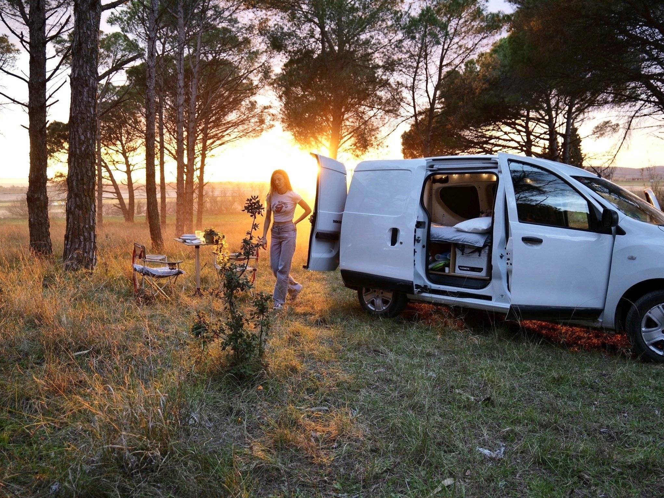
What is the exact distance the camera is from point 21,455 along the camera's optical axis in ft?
7.88

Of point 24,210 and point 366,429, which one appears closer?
point 366,429

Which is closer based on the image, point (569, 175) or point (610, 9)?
point (569, 175)

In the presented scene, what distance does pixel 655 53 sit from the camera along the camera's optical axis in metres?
9.23

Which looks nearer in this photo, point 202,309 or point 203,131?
point 202,309

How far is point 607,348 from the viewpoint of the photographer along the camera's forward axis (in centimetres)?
439

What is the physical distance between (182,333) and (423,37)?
15008 millimetres

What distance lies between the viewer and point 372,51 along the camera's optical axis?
1578 cm

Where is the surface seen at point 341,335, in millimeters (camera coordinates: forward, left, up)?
(4886, -105, -962)

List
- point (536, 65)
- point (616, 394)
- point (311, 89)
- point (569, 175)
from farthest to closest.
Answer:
point (311, 89) > point (536, 65) > point (569, 175) > point (616, 394)

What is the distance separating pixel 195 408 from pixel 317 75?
15062 millimetres

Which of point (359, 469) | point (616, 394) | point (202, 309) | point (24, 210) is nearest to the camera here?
point (359, 469)

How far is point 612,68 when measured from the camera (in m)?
9.66

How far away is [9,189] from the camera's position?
43.6 meters

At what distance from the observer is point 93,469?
2.23m

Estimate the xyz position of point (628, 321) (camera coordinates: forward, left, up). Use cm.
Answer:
(399, -268, -65)

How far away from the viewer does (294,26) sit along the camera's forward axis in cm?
1539

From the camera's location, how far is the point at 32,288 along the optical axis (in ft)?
17.6

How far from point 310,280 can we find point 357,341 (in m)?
3.76

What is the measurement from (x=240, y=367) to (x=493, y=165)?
3314 millimetres

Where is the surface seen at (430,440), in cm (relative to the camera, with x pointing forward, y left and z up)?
(268, -60, -116)

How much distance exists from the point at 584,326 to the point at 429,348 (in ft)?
4.88

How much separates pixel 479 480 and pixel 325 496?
82 cm
